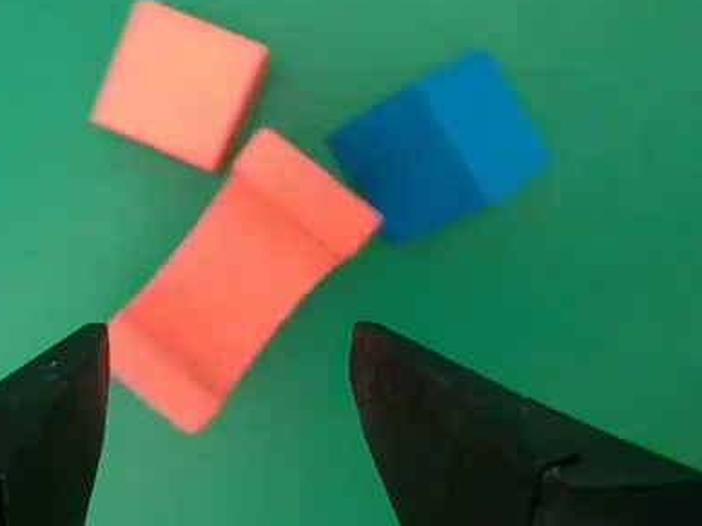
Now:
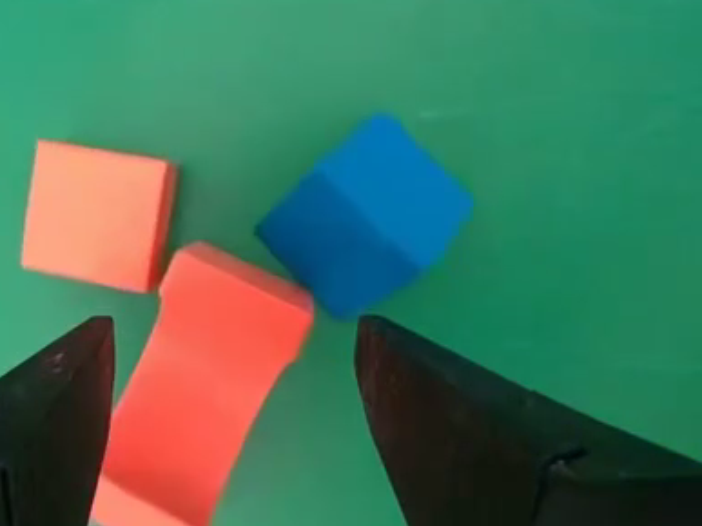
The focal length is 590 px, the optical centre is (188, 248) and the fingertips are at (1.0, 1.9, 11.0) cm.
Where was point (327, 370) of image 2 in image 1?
[370, 283]
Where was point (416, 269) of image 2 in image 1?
[484, 201]
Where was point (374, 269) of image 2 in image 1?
[442, 194]
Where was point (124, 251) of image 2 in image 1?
[199, 126]
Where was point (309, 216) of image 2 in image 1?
[386, 136]
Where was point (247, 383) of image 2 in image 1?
[288, 282]
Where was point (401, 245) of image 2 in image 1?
[475, 175]
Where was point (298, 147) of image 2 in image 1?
[390, 64]
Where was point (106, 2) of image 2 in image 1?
out of view
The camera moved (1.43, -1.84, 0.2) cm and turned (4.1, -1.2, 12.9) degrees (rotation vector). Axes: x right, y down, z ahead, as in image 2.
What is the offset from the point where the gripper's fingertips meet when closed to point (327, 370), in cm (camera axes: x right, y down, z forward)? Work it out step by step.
Match in image 1: (370, 283)
Lens distortion: small
With the camera's turn undone = (370, 283) rotated by (-4.1, 1.2, -12.9) degrees = (392, 282)
Disparity in y = 282 - 370 = -88 px
Pixels from centre = 282 - 248 = 34 px
Depth = (focal length × move down - pixels from centre × move ahead) / disparity = (590 × (-1.84) - 34 × 0.2) / (-88) = (-1085.6 - 6.8) / (-88) = -1092.4 / (-88) = 12.4 cm
Right of the camera = (x - centre x) × depth / focal length = (327 - 188) × 12.4 / 590 = 2.9 cm
Down from the camera = (y - centre y) × depth / focal length = (370 - 248) × 12.4 / 590 = 2.6 cm
From the fingertips = (right, down, depth) - fingertips = (2.9, 2.6, 12.4) - (1.0, 1.9, 11.0) = (1.9, 0.7, 1.4) cm
Would the fingertips close on that exact spot? maybe
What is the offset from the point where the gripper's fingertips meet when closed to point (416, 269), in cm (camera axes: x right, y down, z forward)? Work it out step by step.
Match in image 1: (484, 201)
Lens distortion: small
With the camera's turn undone = (484, 201) rotated by (-4.1, 1.2, -12.9) degrees = (484, 176)
Disparity in y = 176 - 269 = -93 px
Pixels from centre = 176 - 248 = -72 px
Depth = (focal length × move down - pixels from centre × move ahead) / disparity = (590 × (-1.84) - (-72) × 0.2) / (-93) = (-1085.6 - (-14.4)) / (-93) = -1071.2 / (-93) = 11.5 cm
Right of the camera = (x - centre x) × depth / focal length = (416 - 188) × 11.5 / 590 = 4.4 cm
Down from the camera = (y - centre y) × depth / focal length = (269 - 248) × 11.5 / 590 = 0.4 cm
From the fingertips = (right, down, depth) - fingertips = (4.4, 0.4, 11.5) - (1.0, 1.9, 11.0) = (3.4, -1.5, 0.5) cm
Would the fingertips close on that exact spot? maybe
